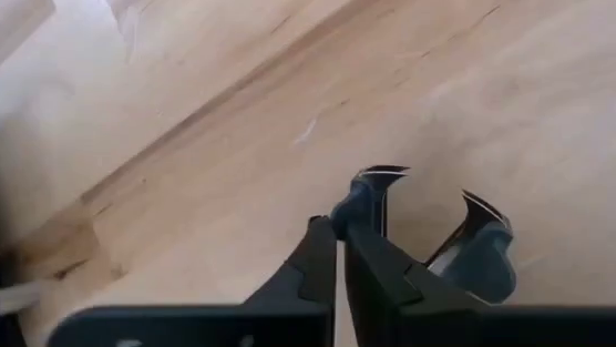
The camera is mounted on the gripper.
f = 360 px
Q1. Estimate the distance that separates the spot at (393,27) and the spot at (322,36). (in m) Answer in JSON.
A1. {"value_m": 0.03}

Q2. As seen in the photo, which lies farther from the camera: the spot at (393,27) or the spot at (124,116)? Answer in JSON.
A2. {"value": "spot at (124,116)"}

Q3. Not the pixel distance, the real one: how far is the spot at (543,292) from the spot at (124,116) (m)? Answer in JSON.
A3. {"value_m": 0.18}

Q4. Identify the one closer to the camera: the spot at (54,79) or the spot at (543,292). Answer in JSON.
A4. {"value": "spot at (543,292)"}

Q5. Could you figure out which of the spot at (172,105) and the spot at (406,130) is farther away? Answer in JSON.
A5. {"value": "spot at (172,105)"}

